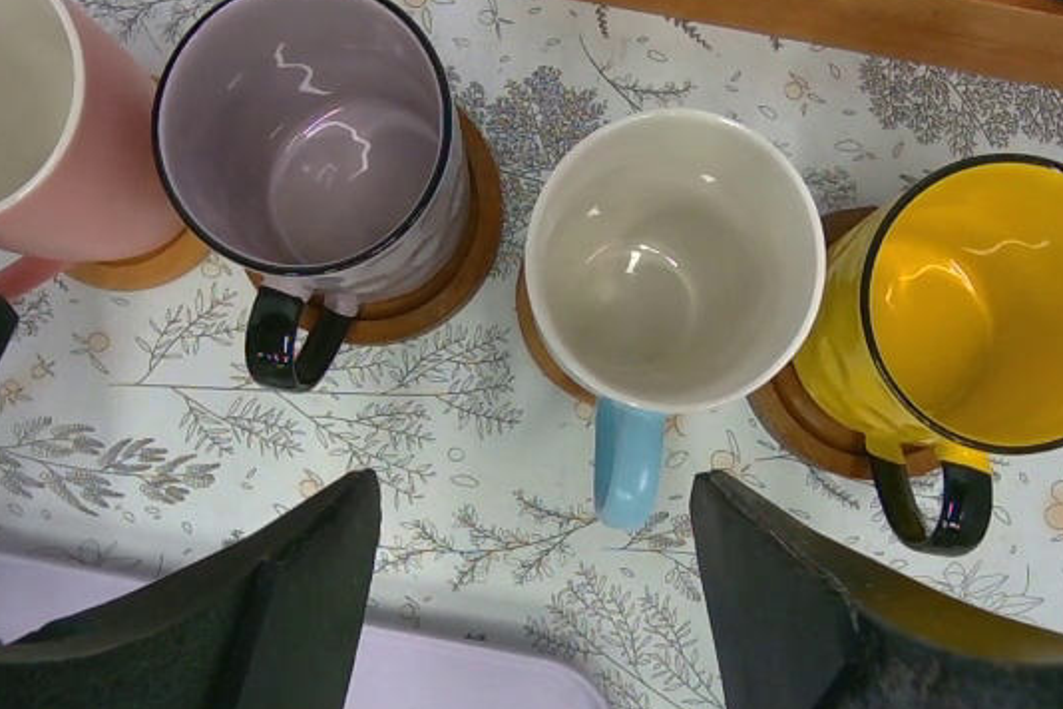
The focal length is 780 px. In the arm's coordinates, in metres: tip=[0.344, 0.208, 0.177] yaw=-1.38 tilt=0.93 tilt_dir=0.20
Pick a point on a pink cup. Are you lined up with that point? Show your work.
Pink cup: at (20, 104)
Going straight down, the gripper lands at: (547, 463)
Gap right in the picture ≈ -0.176 m
Gap up in the picture ≈ 0.124 m
Picture right, in the arm's axes = (cos(yaw), sin(yaw)) = (cos(-1.38), sin(-1.38)) = (0.190, -0.982)
Picture up, in the arm's axes = (-sin(yaw), cos(yaw)) = (0.982, 0.190)
Move = gap right × picture right + gap up × picture up = -0.176 × (0.190, -0.982) + 0.124 × (0.982, 0.190) = (0.088, 0.196) m
New position = tip + move = (0.344, 0.208) + (0.088, 0.196) = (0.432, 0.404) m
Length of the move = √(0.088² + 0.196²) = 0.215 m
Lined up (within 0.02 m)? 0.215 ≥ 0.02, so no
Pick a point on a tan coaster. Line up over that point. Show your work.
Tan coaster: at (405, 315)
Going straight down, the gripper lands at: (547, 463)
Gap right in the picture ≈ -0.056 m
Gap up in the picture ≈ 0.059 m
Picture right, in the arm's axes = (cos(yaw), sin(yaw)) = (cos(-1.38), sin(-1.38)) = (0.190, -0.982)
Picture up, in the arm's axes = (-sin(yaw), cos(yaw)) = (0.982, 0.190)
Move = gap right × picture right + gap up × picture up = -0.056 × (0.190, -0.982) + 0.059 × (0.982, 0.190) = (0.047, 0.066) m
New position = tip + move = (0.344, 0.208) + (0.047, 0.066) = (0.391, 0.274) m
Length of the move = √(0.047² + 0.066²) = 0.081 m
Already lined up (within 0.02 m)? 0.081 ≥ 0.02, so no
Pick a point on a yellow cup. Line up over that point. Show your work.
Yellow cup: at (990, 319)
Going straight down, the gripper lands at: (547, 463)
Gap right in the picture ≈ 0.173 m
Gap up in the picture ≈ 0.055 m
Picture right, in the arm's axes = (cos(yaw), sin(yaw)) = (cos(-1.38), sin(-1.38)) = (0.190, -0.982)
Picture up, in the arm's axes = (-sin(yaw), cos(yaw)) = (0.982, 0.190)
Move = gap right × picture right + gap up × picture up = 0.173 × (0.190, -0.982) + 0.055 × (0.982, 0.190) = (0.087, -0.159) m
New position = tip + move = (0.344, 0.208) + (0.087, -0.159) = (0.431, 0.049) m
Length of the move = √(0.087² + (-0.159)²) = 0.181 m
Already lined up (within 0.02 m)? 0.181 ≥ 0.02, so no
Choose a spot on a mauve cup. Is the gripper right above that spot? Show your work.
Mauve cup: at (307, 130)
Going straight down, the gripper lands at: (547, 463)
Gap right in the picture ≈ -0.091 m
Gap up in the picture ≈ 0.129 m
Picture right, in the arm's axes = (cos(yaw), sin(yaw)) = (cos(-1.38), sin(-1.38)) = (0.190, -0.982)
Picture up, in the arm's axes = (-sin(yaw), cos(yaw)) = (0.982, 0.190)
Move = gap right × picture right + gap up × picture up = -0.091 × (0.190, -0.982) + 0.129 × (0.982, 0.190) = (0.109, 0.114) m
New position = tip + move = (0.344, 0.208) + (0.109, 0.114) = (0.453, 0.322) m
Length of the move = √(0.109² + 0.114²) = 0.158 m
Lined up (within 0.02 m)? 0.158 ≥ 0.02, so no
